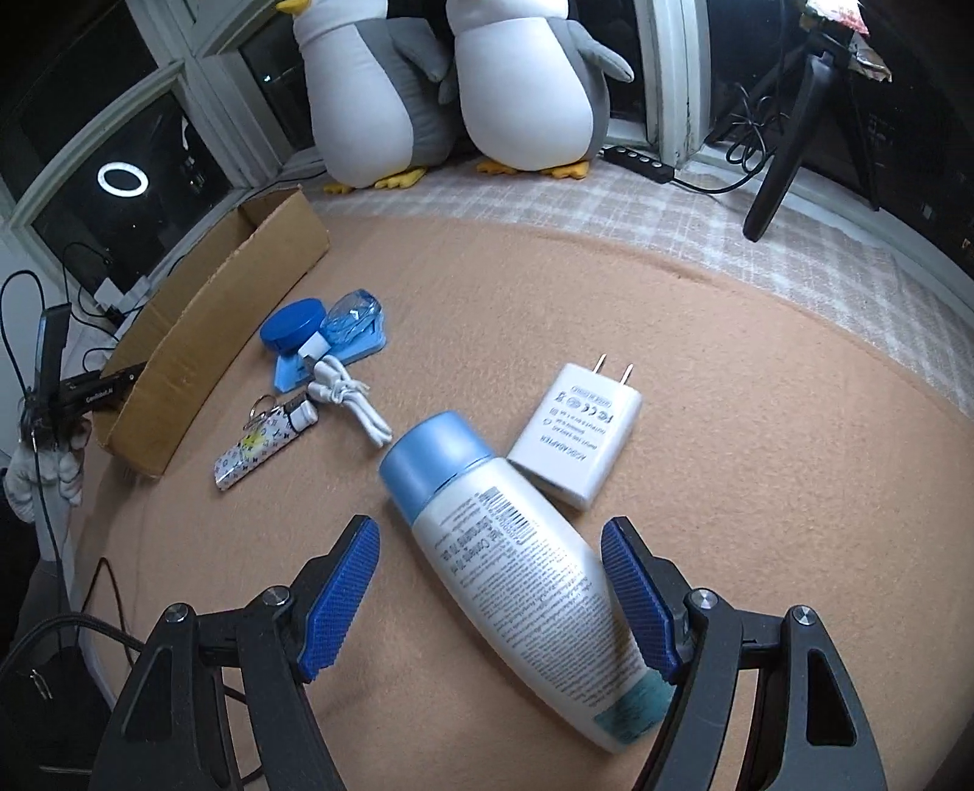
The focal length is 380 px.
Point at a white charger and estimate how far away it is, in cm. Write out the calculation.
Location: (579, 435)
Endpoints: (539, 405), (618, 455)
Span in pixels = sqrt((618 - 539)^2 + (455 - 405)^2) = 93 px
Actual span: about 3.4 cm
Depth = focal length * actual span / span in pixels = 380 * 3.4 / 93 = 13.9 cm
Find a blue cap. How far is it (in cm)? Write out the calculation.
Location: (434, 465)
Endpoints: (390, 493), (470, 428)
Span in pixels = sqrt((470 - 390)^2 + (493 - 428)^2) = 103 px
Actual span: about 3.8 cm
Depth = focal length * actual span / span in pixels = 380 * 3.8 / 103 = 14.0 cm
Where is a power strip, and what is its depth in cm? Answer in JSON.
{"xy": [640, 162], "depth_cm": 24.3}
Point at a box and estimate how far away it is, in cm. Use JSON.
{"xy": [226, 317], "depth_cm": 22.1}
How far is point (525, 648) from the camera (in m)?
0.097
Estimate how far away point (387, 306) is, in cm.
22.3
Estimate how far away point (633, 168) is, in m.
0.250
